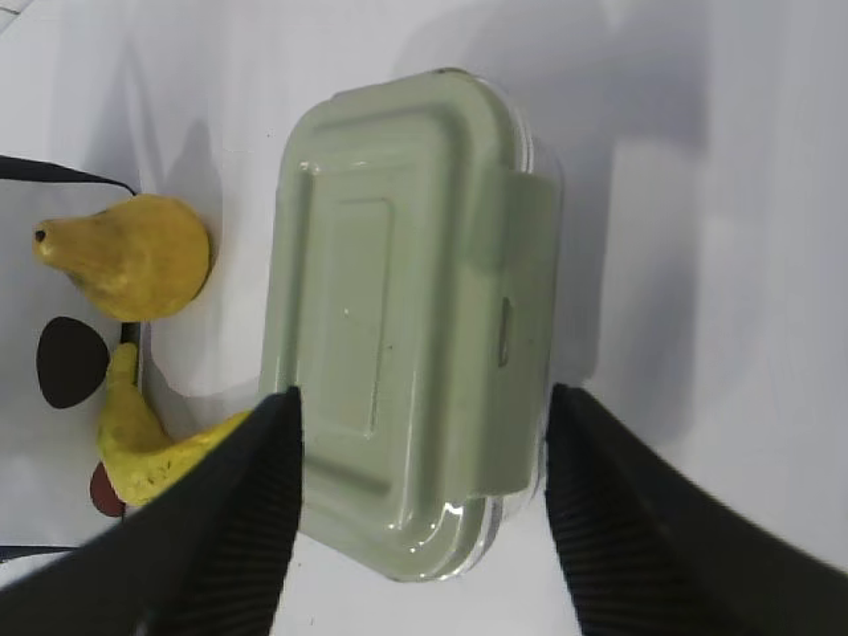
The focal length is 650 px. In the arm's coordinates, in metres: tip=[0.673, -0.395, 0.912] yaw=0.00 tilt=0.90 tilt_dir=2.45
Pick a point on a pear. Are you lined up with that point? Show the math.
Pear: at (137, 257)
Going straight down, the gripper lands at: (653, 400)
Error right in the picture ≈ -0.248 m
Error up in the picture ≈ 0.065 m
Picture right, in the arm's axes = (cos(yaw), sin(yaw)) = (cos(0.00), sin(0.00)) = (1.000, 0.000)
Picture up, in the arm's axes = (-sin(yaw), cos(yaw)) = (0.000, 1.000)
Move = error right · picture right + error up · picture up = -0.248 · (1.000, 0.000) + 0.065 · (0.000, 1.000) = (-0.248, 0.065) m
Goal = tip + move = (0.673, -0.395) + (-0.248, 0.065) = (0.425, -0.330) m
Distance to move = √((-0.248)² + 0.065²) = 0.256 m
Lined up (within 0.02 m)? 0.256 ≥ 0.02, so no
